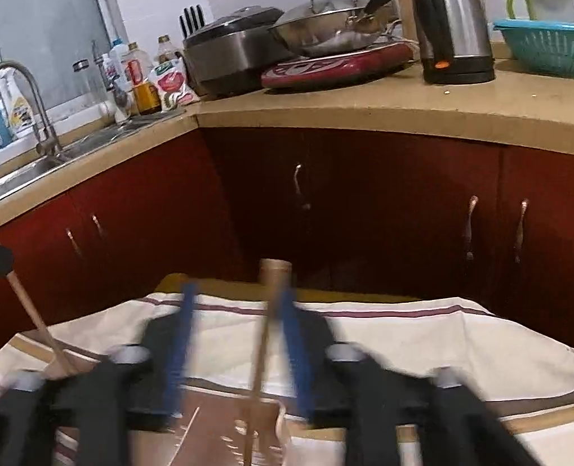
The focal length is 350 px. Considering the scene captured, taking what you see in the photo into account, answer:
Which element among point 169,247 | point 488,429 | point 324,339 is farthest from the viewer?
point 169,247

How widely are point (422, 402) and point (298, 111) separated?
1.904ft

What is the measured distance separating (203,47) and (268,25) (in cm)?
19.8

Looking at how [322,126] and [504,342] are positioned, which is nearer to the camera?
[504,342]

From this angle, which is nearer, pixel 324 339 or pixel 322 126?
pixel 324 339

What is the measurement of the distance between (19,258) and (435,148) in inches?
32.50

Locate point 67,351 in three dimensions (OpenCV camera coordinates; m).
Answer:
(-0.324, 0.191, 0.429)

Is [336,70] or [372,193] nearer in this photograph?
[372,193]

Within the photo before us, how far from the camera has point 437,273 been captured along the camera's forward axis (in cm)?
55.3

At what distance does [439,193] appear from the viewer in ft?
1.580

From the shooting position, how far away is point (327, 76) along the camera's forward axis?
25.58 inches

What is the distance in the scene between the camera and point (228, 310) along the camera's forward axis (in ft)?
1.567

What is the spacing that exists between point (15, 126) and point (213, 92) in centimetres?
77.9

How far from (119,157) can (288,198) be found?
1.303 feet

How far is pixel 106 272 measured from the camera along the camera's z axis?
0.753 metres

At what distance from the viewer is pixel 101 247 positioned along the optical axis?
73.2cm

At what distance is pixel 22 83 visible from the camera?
2.999 feet

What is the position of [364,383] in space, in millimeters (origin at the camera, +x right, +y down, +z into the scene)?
(19, 35, 74)

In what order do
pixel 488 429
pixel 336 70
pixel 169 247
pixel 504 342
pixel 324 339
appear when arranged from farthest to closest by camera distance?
1. pixel 169 247
2. pixel 336 70
3. pixel 504 342
4. pixel 324 339
5. pixel 488 429

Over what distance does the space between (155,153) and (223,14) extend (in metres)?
0.937

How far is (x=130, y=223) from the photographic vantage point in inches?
30.50

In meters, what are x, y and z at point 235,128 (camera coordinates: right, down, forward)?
(-0.114, -0.237, 0.756)

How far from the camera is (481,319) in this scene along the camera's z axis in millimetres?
363
